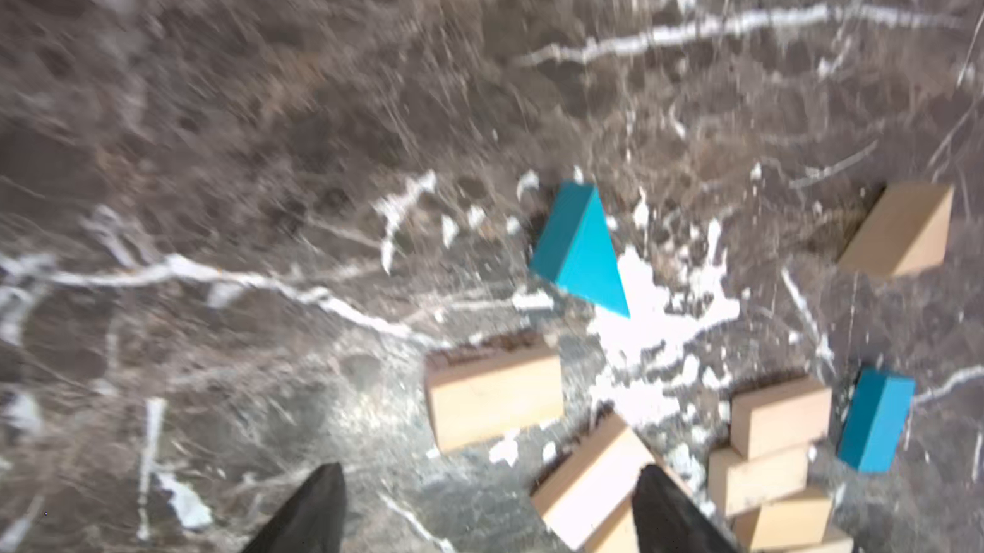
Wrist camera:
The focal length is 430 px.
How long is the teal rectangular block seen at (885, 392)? 2.4 inches
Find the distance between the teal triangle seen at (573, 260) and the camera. 6.5 inches
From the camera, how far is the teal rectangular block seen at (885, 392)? 10.2 inches
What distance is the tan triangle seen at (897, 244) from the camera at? 8.9 inches
